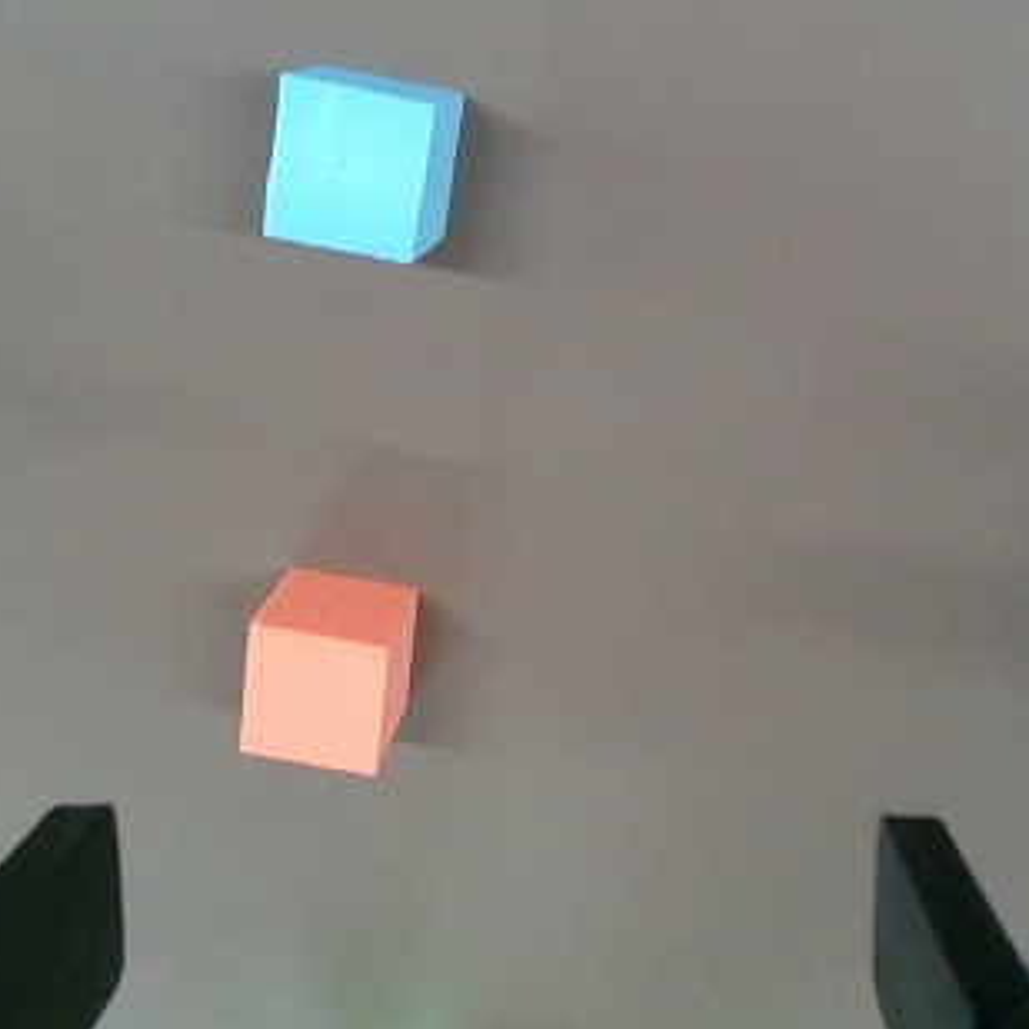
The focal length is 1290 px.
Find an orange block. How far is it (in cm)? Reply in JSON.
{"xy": [328, 674], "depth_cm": 54.1}
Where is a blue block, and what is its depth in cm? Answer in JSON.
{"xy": [361, 168], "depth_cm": 47.7}
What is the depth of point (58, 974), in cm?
13.3
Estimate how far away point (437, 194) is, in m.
0.51
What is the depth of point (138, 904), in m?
0.65
